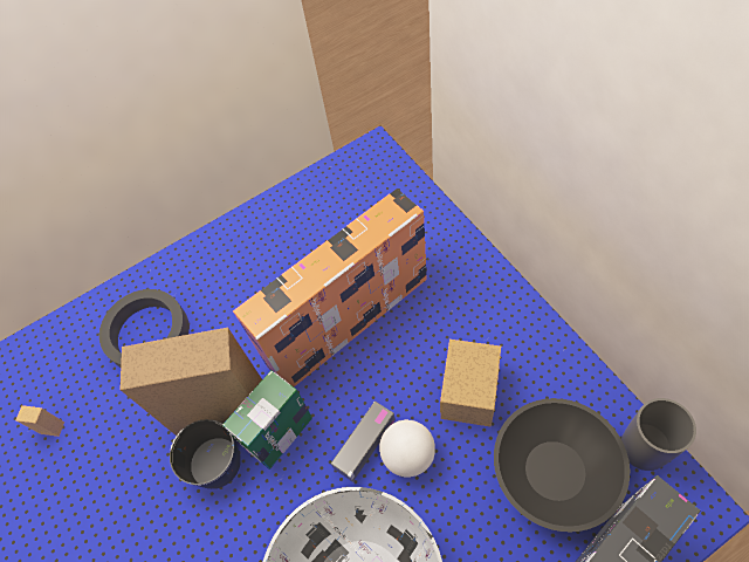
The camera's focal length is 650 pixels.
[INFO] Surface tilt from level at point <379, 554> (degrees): 1
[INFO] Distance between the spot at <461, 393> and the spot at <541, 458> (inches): 4.3
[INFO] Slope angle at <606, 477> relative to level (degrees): 48
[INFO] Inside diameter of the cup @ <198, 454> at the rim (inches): 2.5
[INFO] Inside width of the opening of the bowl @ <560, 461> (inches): 4.7
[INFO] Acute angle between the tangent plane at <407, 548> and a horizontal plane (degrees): 46
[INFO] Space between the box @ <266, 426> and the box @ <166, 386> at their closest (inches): 0.2
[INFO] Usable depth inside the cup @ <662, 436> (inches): 2.7
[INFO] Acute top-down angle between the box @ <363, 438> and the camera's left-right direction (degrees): 55
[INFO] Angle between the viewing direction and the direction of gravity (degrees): 30
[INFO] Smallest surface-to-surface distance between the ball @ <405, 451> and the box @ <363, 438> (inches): 0.2
